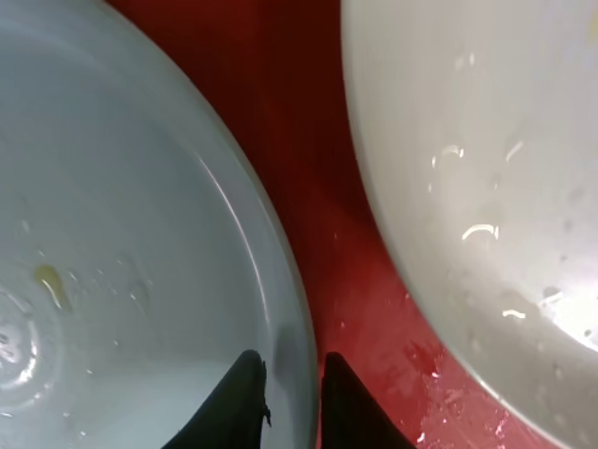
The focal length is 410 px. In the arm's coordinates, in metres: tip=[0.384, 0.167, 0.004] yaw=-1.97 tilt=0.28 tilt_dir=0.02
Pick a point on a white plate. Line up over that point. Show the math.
White plate: at (521, 116)
Spot straight below the gripper: (290, 361)
Offset right in the picture ~ 0.047 m
Offset up in the picture ~ 0.058 m
Picture right, in the arm's axes = (cos(yaw), sin(yaw)) = (cos(-1.97), sin(-1.97)) = (-0.389, -0.921)
Picture up, in the arm's axes = (-sin(yaw), cos(yaw)) = (0.921, -0.389)
Move = offset right * picture right + offset up * picture up = 0.047 * (-0.389, -0.921) + 0.058 * (0.921, -0.389) = (0.035, -0.066) m
Target = tip + move = (0.384, 0.167) + (0.035, -0.066) = (0.419, 0.101) m
Distance to move = sqrt(0.035**2 + (-0.066)**2) = 0.075 m
Lined up already (within 0.02 m)? 0.075 >= 0.02, so no
